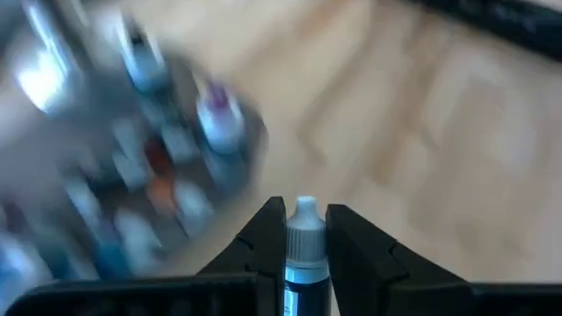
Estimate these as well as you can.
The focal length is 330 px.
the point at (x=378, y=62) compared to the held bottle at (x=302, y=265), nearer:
the held bottle at (x=302, y=265)
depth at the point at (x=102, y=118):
334 mm
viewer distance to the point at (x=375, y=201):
328 mm
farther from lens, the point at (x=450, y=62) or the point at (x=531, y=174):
the point at (x=450, y=62)
